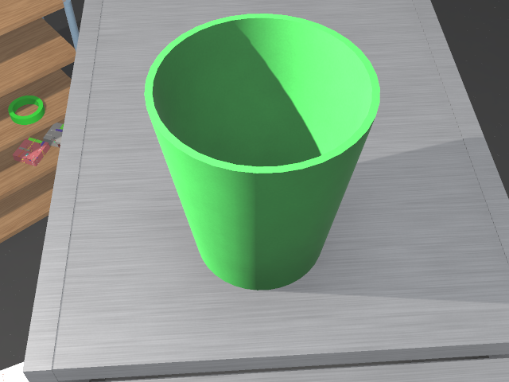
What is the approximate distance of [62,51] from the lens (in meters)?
1.865

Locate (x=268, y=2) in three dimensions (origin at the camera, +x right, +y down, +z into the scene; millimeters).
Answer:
(10, -130, 453)

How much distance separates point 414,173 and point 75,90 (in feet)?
0.674

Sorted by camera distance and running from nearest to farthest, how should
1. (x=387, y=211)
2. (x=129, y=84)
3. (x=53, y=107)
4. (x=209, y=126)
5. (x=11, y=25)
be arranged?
(x=209, y=126)
(x=387, y=211)
(x=129, y=84)
(x=11, y=25)
(x=53, y=107)

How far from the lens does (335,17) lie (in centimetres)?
44.3

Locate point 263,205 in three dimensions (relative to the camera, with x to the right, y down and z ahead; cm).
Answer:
(0.3, 0.5, 24.2)

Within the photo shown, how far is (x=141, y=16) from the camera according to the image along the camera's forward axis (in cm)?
44.3

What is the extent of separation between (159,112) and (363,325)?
13.3 centimetres

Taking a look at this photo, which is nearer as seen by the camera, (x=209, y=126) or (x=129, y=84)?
(x=209, y=126)

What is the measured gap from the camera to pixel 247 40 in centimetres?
28.5

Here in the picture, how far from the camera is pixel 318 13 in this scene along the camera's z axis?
0.446 meters

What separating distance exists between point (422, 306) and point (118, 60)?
240 millimetres

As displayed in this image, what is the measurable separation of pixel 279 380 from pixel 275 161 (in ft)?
0.348

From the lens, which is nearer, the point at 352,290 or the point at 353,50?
the point at 353,50

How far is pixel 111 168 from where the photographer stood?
0.357 meters

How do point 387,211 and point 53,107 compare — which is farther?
point 53,107

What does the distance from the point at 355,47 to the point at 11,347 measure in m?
1.844

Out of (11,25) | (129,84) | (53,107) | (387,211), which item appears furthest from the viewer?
(53,107)

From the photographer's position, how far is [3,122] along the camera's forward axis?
1934mm

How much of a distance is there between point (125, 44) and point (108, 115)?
6.5 cm

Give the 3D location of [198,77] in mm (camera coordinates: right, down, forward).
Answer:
(-24, -49, 285)

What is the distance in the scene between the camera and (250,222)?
25.3 cm

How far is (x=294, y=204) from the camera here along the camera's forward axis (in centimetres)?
24.5
